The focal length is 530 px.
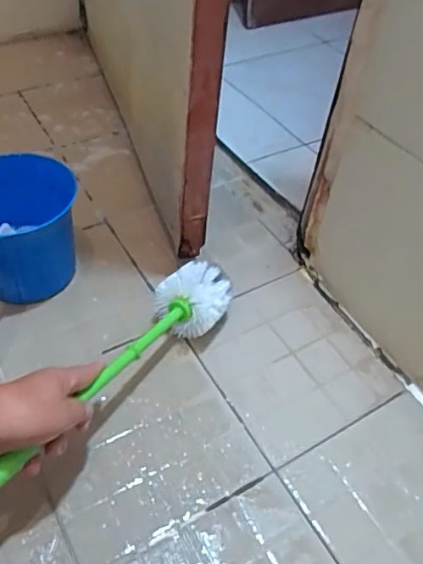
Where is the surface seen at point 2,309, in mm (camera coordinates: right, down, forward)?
(-252, 34, 631)

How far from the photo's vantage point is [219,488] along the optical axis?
0.519 m

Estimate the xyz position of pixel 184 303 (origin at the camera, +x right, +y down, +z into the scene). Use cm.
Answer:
(-3.0, 2.3, 59.3)

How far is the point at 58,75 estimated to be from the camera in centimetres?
101.0

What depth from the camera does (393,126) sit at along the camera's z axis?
1.655ft

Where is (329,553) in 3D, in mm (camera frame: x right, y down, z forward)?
(104, 241, 498)

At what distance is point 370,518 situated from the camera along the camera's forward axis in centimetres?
52.1

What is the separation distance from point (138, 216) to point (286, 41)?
714 millimetres

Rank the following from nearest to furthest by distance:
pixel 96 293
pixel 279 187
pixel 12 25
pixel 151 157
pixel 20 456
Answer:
pixel 20 456 < pixel 96 293 < pixel 151 157 < pixel 279 187 < pixel 12 25

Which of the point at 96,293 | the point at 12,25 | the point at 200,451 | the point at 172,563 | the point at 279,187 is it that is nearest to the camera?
the point at 172,563

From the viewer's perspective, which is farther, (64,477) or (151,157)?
(151,157)

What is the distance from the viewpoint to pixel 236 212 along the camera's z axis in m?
0.811

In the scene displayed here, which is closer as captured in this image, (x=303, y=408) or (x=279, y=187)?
(x=303, y=408)

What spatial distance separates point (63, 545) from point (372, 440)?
0.319m

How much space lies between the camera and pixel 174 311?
58.8 centimetres

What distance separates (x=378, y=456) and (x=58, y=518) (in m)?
0.318

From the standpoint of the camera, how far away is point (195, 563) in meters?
0.478

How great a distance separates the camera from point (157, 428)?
551 mm

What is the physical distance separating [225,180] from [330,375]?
37.4 centimetres

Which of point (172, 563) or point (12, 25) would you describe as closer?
point (172, 563)

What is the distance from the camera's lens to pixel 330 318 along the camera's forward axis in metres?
0.673

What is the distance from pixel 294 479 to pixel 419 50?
40.9 centimetres

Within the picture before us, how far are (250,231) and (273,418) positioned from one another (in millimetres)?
297
